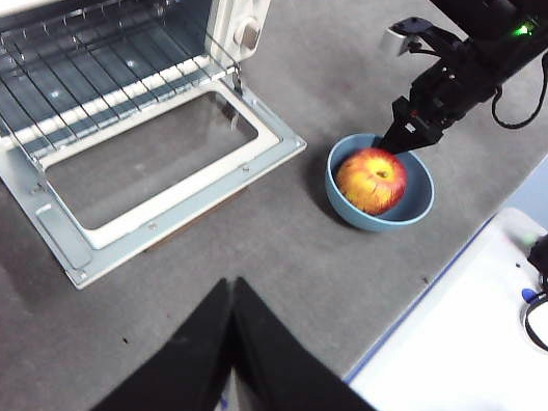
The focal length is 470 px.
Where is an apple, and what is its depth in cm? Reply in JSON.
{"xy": [372, 179], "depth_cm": 50.4}
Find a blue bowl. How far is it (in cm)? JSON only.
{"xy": [415, 202], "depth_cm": 52.7}
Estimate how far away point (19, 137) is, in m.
0.462
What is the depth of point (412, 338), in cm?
47.8
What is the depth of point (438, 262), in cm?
53.8
